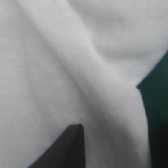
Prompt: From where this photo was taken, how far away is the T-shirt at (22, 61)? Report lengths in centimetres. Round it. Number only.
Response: 13

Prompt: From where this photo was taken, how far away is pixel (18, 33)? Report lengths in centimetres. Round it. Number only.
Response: 12

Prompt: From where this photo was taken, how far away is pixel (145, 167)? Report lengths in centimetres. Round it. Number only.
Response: 12

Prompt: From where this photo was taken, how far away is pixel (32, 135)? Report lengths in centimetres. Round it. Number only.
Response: 13

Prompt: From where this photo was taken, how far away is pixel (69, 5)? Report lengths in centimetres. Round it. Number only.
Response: 10

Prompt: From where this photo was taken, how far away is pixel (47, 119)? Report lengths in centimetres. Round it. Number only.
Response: 13

